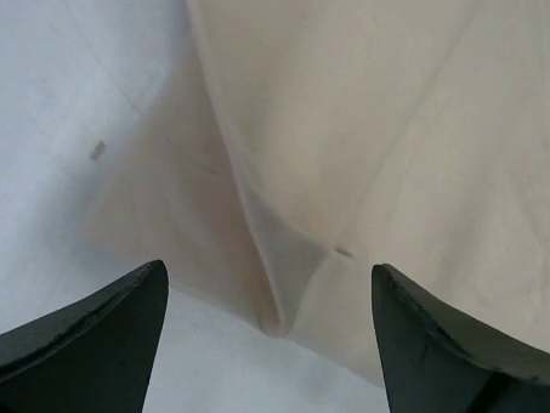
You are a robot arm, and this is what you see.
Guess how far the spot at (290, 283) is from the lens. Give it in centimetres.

I'd estimate 23.8 cm.

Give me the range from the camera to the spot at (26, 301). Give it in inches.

I'd estimate 9.3 in.

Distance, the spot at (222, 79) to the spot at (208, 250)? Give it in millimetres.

About 88 mm.

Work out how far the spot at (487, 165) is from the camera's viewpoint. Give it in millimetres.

Depth: 240 mm.

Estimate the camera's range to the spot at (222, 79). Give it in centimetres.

Maybe 22.3 cm.

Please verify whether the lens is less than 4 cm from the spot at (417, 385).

nope

